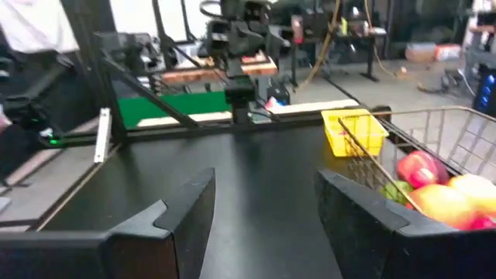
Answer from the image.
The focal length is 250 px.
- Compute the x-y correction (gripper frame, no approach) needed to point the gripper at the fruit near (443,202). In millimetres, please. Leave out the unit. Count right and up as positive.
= [+230, -125]
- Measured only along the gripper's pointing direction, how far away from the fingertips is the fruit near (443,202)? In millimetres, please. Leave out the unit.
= 163
